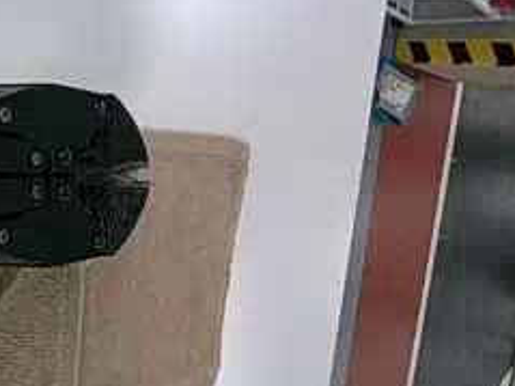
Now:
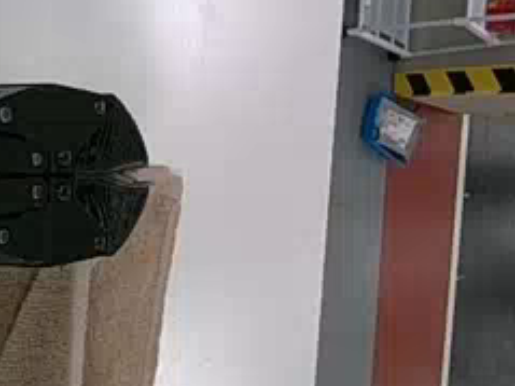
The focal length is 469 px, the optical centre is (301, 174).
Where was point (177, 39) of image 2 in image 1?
[271, 32]
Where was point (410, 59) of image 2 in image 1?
[413, 27]
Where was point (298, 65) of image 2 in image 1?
[349, 52]
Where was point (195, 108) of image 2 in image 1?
[278, 85]
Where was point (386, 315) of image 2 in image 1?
[372, 268]
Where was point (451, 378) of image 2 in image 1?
[425, 328]
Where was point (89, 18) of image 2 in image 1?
[218, 17]
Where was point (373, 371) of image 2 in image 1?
[356, 317]
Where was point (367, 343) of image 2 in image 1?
[352, 292]
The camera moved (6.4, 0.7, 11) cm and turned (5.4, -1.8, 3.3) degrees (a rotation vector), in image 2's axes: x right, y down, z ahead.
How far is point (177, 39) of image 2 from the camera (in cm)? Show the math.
In image 1: (271, 32)
Lens distortion: small
Without the rotation = (271, 32) rotated by (-5.4, 1.8, -3.3) degrees = (280, 81)
Disparity in x = 280 − 177 = 103 px
Pixels from centre = 280 − 301 = -21 px
Depth = (focal length × move right − pixels from centre × move ahead) / disparity = (469 × 6.4 − (-21) × 11) / 103 = (3001.6 − (-231)) / 103 = 3232.6 / 103 = 31.4 cm
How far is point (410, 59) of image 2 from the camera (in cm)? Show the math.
In image 1: (413, 27)
Lens distortion: small
Without the rotation = (413, 27) rotated by (-5.4, 1.8, -3.3) degrees = (418, 67)
Disparity in x = 418 − 410 = 8 px, too small to triangulate
Depth ≈ 201.3 cm
